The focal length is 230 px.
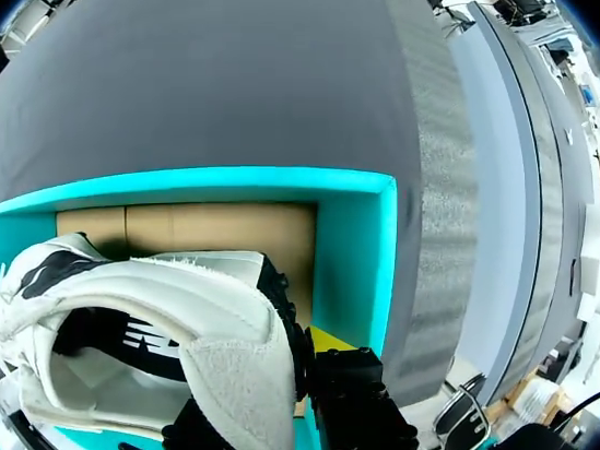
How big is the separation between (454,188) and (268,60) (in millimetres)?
285

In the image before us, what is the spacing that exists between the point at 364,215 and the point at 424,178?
189 mm

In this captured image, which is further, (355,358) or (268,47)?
(268,47)

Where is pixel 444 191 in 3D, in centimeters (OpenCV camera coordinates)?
(18.9, -4.6, 25.9)

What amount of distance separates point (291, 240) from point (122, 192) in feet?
0.536

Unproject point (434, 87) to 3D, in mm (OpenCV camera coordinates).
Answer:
(198, -204, 253)

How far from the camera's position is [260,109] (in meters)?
0.221

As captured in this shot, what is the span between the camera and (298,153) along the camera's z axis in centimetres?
22.8

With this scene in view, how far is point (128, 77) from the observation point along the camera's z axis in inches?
7.61

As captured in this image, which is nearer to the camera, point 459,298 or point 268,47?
point 268,47

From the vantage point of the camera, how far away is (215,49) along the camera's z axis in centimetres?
20.9

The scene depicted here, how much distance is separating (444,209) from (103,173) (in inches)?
16.93

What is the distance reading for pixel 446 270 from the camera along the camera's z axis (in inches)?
10.46

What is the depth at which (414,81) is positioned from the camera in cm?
24.7

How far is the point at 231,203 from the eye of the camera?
216mm

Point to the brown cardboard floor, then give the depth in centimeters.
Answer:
(216, 228), 21.6 centimeters

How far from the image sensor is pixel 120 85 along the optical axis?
0.632 ft

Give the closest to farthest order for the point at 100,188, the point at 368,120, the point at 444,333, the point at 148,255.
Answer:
the point at 100,188, the point at 148,255, the point at 368,120, the point at 444,333
